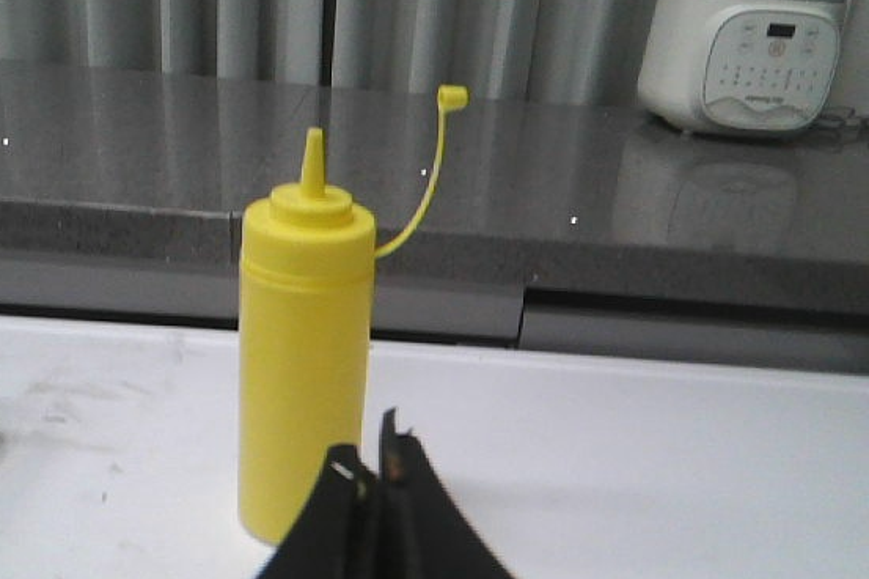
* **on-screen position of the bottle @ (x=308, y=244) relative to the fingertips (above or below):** Above
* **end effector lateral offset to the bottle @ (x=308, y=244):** Left: 3 centimeters
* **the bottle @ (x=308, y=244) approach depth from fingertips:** 21 centimeters
